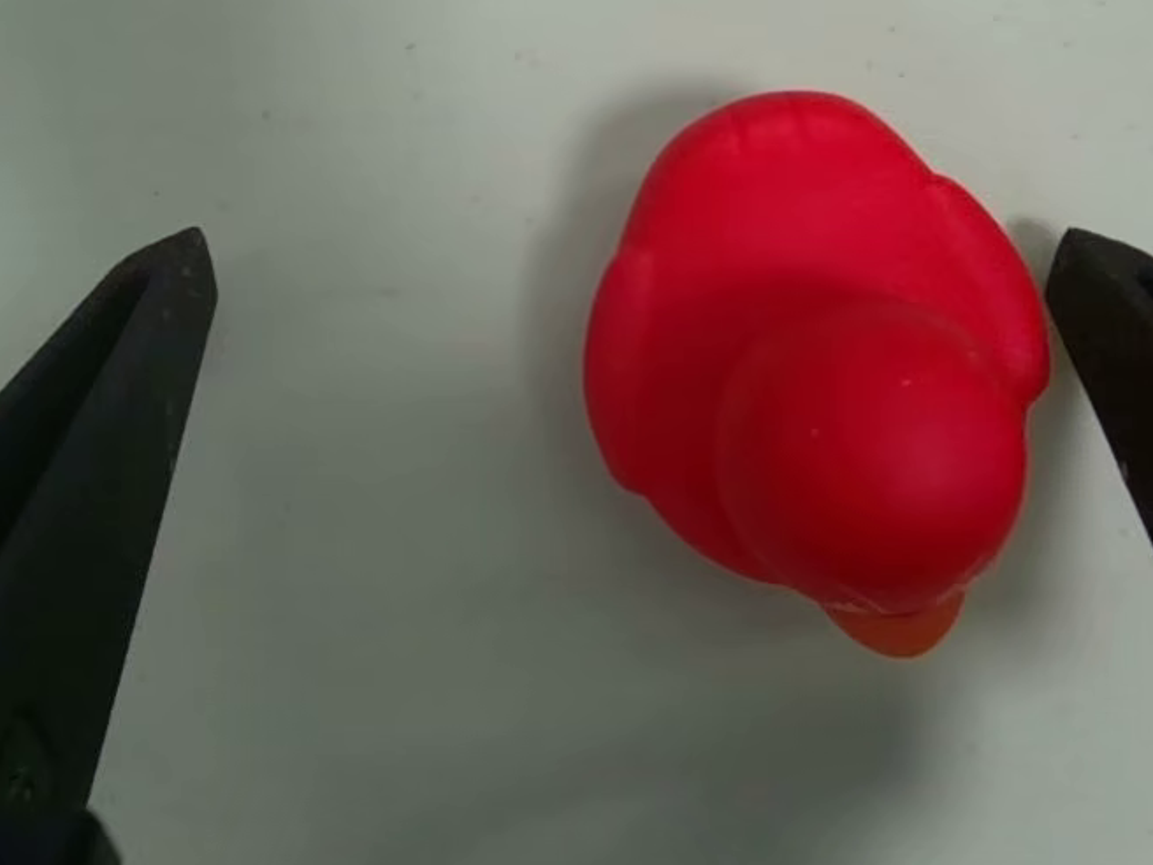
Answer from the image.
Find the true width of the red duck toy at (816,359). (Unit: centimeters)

That'd be about 4 centimeters.

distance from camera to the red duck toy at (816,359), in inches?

I'd say 4 inches.

